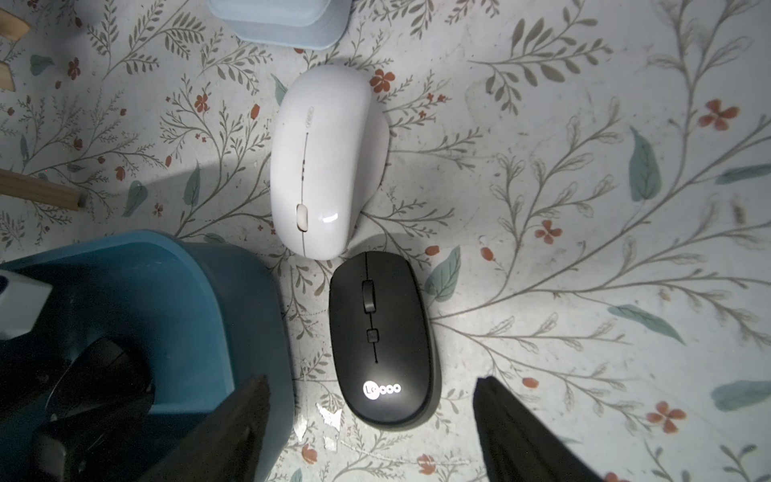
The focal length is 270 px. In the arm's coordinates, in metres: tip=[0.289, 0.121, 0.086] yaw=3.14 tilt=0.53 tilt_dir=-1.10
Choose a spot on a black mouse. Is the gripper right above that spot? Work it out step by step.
Black mouse: at (384, 350)
Where the gripper would land: (399, 338)
Error right in the picture ≈ -0.008 m
Error up in the picture ≈ -0.007 m
Picture right, in the arm's axes = (cos(yaw), sin(yaw)) = (cos(3.14), sin(3.14)) = (-1.000, 0.002)
Picture up, in the arm's axes = (-sin(yaw), cos(yaw)) = (-0.002, -1.000)
Move = error right × picture right + error up × picture up = -0.008 × (-1.000, 0.002) + (-0.007) × (-0.002, -1.000) = (0.008, 0.007) m
Target = tip + move = (0.289, 0.121) + (0.008, 0.007) = (0.297, 0.128) m
Length of the move = √(0.008² + 0.007²) = 0.011 m
Lined up (within 0.02 m)? 0.011 < 0.02, so yes
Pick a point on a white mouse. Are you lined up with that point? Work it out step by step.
White mouse: at (330, 136)
Where the gripper would land: (399, 338)
Error right in the picture ≈ -0.037 m
Error up in the picture ≈ 0.101 m
Picture right, in the arm's axes = (cos(yaw), sin(yaw)) = (cos(3.14), sin(3.14)) = (-1.000, 0.002)
Picture up, in the arm's axes = (-sin(yaw), cos(yaw)) = (-0.002, -1.000)
Move = error right × picture right + error up × picture up = -0.037 × (-1.000, 0.002) + 0.101 × (-0.002, -1.000) = (0.037, -0.101) m
Target = tip + move = (0.289, 0.121) + (0.037, -0.101) = (0.326, 0.020) m
Length of the move = √(0.037² + (-0.101)²) = 0.108 m
Lined up (within 0.02 m)? 0.108 ≥ 0.02, so no
